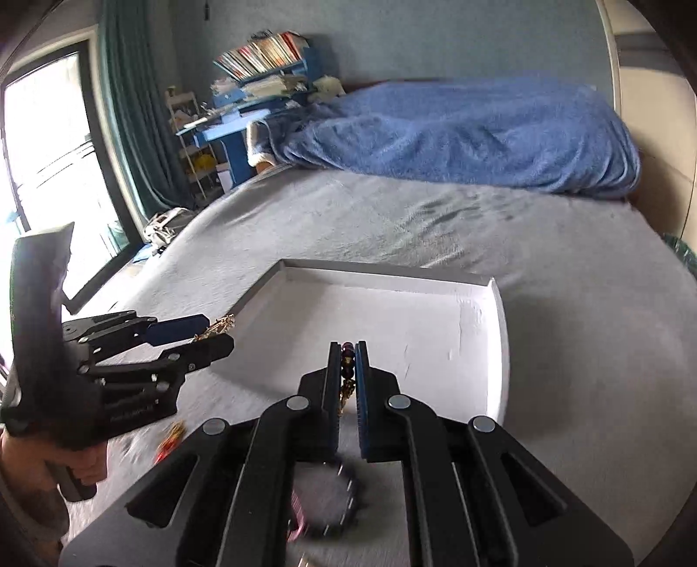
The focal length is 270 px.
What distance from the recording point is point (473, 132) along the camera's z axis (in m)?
0.640

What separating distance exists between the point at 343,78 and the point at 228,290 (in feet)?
5.039

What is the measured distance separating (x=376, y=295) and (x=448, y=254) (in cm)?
14.4

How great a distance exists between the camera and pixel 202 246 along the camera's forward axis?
543 mm

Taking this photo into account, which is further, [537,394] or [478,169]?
[478,169]

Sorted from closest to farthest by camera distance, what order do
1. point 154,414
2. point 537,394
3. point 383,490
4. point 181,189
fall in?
1. point 154,414
2. point 383,490
3. point 537,394
4. point 181,189

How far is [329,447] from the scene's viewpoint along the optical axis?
0.067 meters

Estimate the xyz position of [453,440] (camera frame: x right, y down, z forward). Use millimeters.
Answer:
(32, 46, 66)

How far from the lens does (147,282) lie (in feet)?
1.500

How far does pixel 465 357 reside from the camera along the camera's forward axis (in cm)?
24.4

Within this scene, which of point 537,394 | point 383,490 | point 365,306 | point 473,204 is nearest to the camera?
point 383,490

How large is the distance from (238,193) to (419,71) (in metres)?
1.248

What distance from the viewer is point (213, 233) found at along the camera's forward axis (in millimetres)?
580

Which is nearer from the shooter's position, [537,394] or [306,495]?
[306,495]

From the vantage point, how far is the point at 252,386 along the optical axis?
0.254 metres

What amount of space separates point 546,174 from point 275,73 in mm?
1509

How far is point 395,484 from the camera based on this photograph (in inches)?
6.39

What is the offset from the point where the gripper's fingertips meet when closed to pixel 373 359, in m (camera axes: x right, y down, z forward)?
(0.028, 0.037, 0.134)

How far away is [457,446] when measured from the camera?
0.063 metres

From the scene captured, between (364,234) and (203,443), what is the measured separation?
443 millimetres

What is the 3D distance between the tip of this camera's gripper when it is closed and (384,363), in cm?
13.8

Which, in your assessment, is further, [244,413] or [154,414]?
[244,413]

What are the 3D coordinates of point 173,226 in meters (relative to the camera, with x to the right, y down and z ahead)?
(-1.039, -0.362, 1.355)

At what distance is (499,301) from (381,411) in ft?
0.752

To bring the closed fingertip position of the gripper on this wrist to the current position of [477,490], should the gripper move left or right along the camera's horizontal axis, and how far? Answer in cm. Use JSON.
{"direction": "right", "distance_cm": 3.3}

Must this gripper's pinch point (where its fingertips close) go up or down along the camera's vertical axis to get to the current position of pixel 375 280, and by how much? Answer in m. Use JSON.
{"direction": "up", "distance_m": 0.044}

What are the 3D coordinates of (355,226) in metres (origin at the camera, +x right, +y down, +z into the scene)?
(0.020, -0.114, 0.501)
